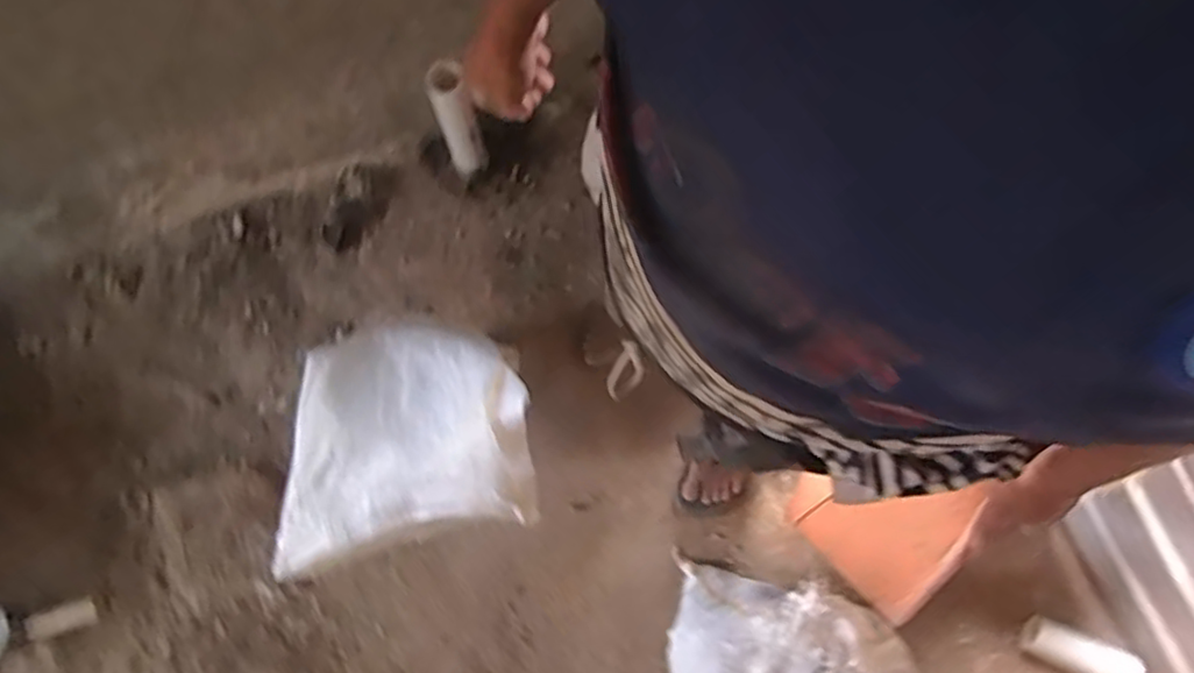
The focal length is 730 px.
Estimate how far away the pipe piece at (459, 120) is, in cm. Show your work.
Edges: (437, 60), (473, 176)
True size ≈ 22.4 cm
Apparent size = √((473 − 437)² + (176 − 60)²) = 121 px
Distance = focal length × true size ÷ apparent size = 730 × 22.4 ÷ 121 = 135.1 cm
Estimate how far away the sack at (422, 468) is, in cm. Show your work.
Edges: (283, 494), (538, 494)
True size ≈ 36.9 cm
Apparent size = 538 − 283 = 255 px
Distance = focal length × true size ÷ apparent size = 730 × 36.9 ÷ 255 = 105.6 cm
